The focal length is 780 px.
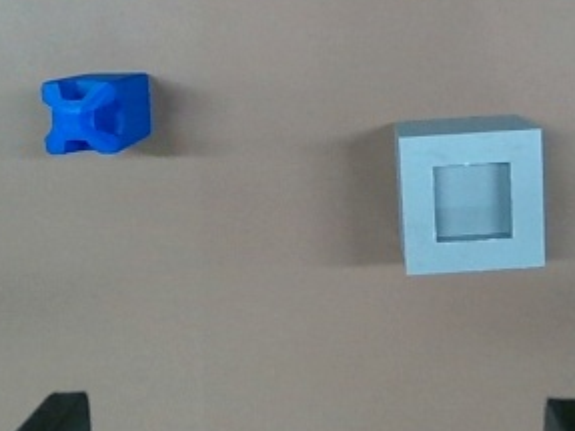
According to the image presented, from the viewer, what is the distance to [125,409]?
2.039 ft

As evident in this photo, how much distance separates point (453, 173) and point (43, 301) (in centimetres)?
32.1

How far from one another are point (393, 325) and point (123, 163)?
0.762 feet

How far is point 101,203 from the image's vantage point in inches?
22.92

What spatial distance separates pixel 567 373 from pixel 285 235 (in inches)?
9.51

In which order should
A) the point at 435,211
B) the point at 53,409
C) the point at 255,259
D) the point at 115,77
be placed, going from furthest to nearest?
the point at 255,259
the point at 115,77
the point at 435,211
the point at 53,409

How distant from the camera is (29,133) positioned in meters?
0.573

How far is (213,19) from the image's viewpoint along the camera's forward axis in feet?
1.778

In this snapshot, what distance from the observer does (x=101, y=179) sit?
0.578m

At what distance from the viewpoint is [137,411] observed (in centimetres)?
62.1

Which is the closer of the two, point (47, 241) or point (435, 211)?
point (435, 211)

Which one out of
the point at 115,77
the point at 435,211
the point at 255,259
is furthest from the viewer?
the point at 255,259

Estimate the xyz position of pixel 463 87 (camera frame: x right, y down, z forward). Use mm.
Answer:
(126, -92, 539)

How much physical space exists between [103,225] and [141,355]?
103mm

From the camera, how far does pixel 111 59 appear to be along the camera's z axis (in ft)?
1.822

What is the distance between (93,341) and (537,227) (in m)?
0.339

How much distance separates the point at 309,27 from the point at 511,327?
0.889ft

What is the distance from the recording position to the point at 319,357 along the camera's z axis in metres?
0.599

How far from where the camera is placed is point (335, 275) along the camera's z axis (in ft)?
1.910

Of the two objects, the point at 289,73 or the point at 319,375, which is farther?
the point at 319,375

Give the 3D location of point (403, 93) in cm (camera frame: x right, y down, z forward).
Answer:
(8.3, -8.8, 54.4)

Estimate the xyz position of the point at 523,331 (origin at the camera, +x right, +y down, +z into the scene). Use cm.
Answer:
(18.0, 8.8, 58.2)

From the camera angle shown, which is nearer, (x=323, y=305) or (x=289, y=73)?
(x=289, y=73)
